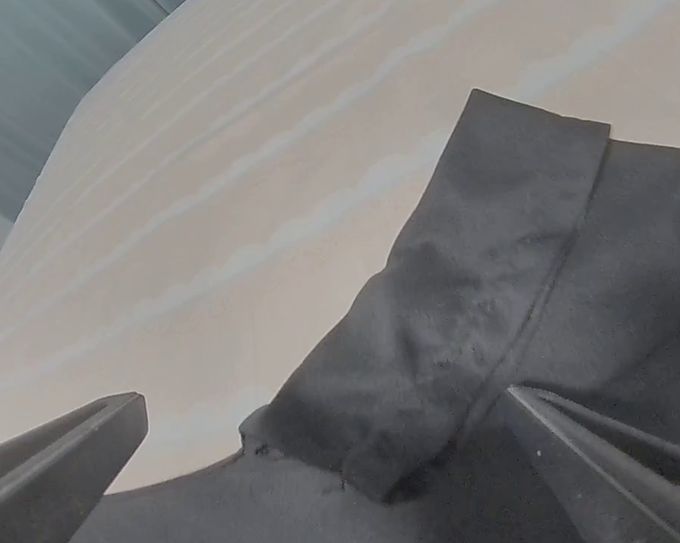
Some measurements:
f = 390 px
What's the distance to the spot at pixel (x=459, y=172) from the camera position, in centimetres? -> Its depth is about 13.4 cm.
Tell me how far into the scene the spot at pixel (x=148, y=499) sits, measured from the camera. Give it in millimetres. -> Around 160 mm.
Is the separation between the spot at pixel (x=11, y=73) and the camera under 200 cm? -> yes
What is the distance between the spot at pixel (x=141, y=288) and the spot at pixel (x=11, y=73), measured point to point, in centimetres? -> My estimate is 168.9 cm.
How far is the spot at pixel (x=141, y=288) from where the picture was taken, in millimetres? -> Roughly 250 mm from the viewpoint.
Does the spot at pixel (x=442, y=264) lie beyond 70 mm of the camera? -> yes
